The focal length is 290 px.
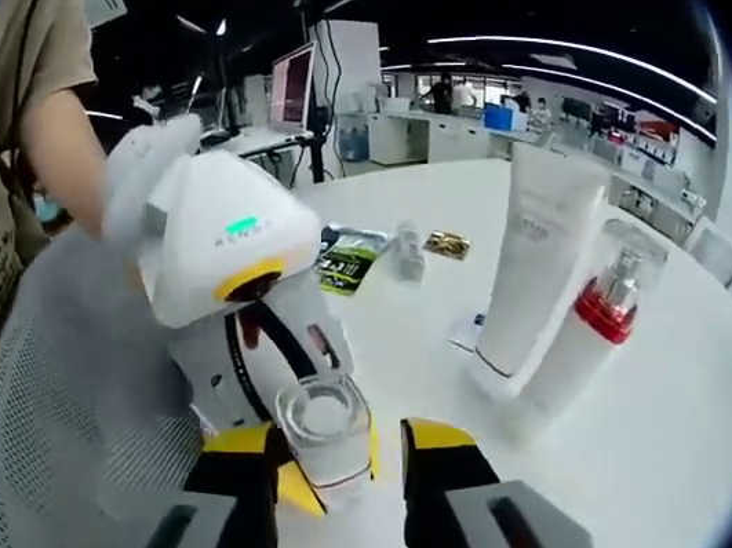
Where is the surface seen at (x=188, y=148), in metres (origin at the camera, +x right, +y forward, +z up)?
(-0.063, 0.084, 0.047)

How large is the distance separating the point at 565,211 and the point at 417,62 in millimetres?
5849

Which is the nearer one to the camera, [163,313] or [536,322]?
[163,313]

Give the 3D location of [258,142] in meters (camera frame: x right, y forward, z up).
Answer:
(-0.266, 0.654, 0.344)

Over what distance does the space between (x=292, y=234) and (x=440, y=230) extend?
1.349ft

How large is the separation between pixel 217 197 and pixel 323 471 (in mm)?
103

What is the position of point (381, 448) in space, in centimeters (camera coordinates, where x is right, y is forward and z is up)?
(1.3, 18.2, -12.5)

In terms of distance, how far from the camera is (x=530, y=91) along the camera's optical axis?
372.6 centimetres

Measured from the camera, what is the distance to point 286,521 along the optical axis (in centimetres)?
13.2

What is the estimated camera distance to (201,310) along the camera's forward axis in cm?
9.3

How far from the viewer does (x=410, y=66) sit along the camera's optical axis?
173.70 inches

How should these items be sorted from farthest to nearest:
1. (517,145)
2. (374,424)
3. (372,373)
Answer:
1. (372,373)
2. (374,424)
3. (517,145)

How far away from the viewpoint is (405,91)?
470.0cm

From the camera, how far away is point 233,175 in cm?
8.6

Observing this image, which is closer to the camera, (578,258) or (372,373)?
(578,258)

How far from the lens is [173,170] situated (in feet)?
0.253

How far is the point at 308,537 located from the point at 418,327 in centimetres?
21.7

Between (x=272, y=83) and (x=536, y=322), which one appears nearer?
(x=536, y=322)

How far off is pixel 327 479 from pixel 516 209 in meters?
0.171

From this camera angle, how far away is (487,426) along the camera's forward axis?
0.192 meters

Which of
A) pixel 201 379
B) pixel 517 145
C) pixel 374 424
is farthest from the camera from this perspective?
pixel 374 424

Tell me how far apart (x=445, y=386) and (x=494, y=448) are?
0.070 metres

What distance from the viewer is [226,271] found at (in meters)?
0.081
